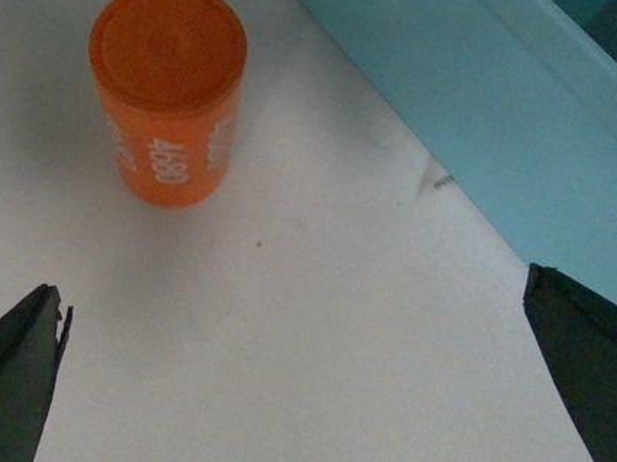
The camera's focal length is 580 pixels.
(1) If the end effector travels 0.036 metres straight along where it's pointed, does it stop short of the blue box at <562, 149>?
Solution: Yes.
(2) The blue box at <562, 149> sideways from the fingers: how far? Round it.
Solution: 0.09 metres right.
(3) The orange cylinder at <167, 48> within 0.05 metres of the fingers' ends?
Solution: No.
